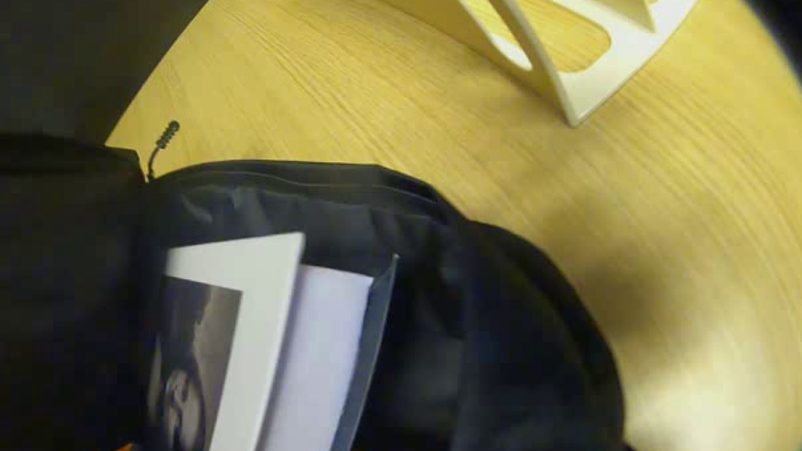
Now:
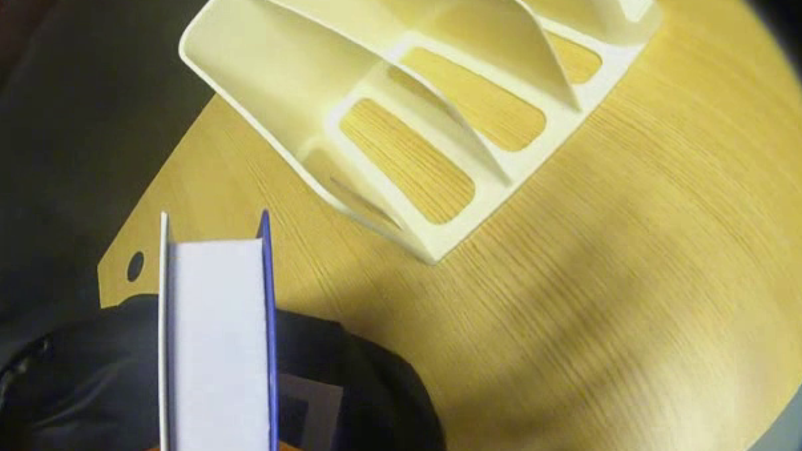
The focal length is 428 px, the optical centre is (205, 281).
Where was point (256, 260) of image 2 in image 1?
moved
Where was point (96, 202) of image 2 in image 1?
[75, 114]
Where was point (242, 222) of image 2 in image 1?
[258, 103]
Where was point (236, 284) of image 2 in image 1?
moved
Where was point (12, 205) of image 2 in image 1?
out of view
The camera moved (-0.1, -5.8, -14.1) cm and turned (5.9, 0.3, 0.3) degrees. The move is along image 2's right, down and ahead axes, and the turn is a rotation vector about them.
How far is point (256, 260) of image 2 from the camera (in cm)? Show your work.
Match in image 1: it moved, so can't triangulate
Depth by eye: about 11.6 cm
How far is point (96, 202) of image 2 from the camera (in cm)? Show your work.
Match in image 1: (75, 114)
Lens distortion: too large to triangulate
Depth by eye: about 71.6 cm
